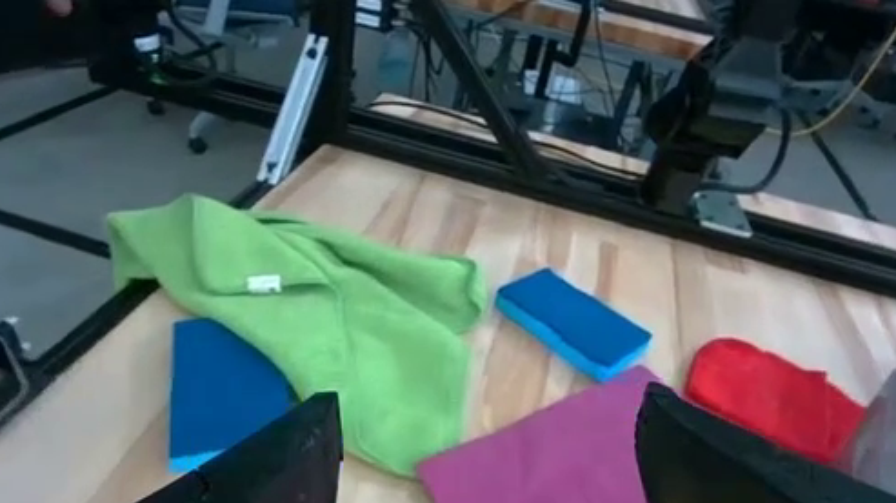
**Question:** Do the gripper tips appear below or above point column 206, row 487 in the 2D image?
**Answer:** above

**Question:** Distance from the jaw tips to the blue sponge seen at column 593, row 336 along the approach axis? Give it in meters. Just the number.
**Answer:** 0.299

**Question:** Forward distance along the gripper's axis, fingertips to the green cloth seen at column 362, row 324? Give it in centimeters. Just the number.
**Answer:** 27.5

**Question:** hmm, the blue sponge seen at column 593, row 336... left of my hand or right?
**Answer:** right

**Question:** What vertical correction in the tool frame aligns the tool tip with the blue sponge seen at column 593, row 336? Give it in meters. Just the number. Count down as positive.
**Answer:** 0.104

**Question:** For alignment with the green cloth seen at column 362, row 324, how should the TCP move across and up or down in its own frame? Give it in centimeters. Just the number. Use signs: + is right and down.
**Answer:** -6.4, 8.5

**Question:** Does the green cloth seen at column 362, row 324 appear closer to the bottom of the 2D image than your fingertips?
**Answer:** no

